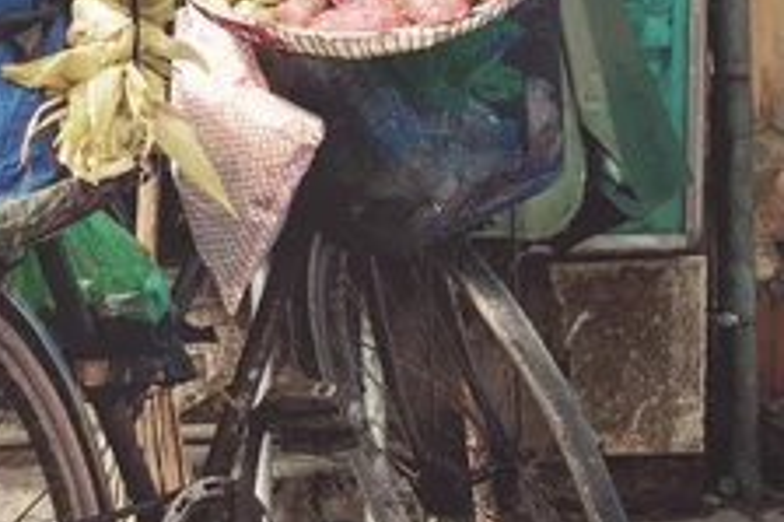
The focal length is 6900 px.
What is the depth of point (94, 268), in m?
9.692
